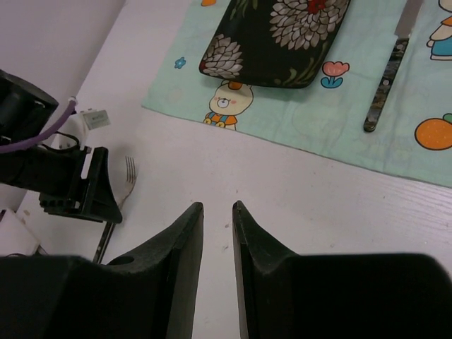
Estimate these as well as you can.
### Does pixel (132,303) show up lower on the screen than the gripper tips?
Yes.

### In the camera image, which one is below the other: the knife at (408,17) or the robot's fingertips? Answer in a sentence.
The robot's fingertips appear below the knife at (408,17) in the camera image.

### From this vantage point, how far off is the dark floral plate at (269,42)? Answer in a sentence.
It's 40.3 centimetres away.

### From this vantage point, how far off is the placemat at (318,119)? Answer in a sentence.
It's 33.7 centimetres away.

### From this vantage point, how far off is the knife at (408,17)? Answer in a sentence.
It's 31.7 centimetres away.

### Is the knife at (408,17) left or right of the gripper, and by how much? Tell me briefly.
Around 21.4 centimetres right.

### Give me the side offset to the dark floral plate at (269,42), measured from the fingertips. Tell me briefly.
Around 6.8 centimetres right.

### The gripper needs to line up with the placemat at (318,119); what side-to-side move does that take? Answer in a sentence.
My estimate is 11.6 centimetres right.

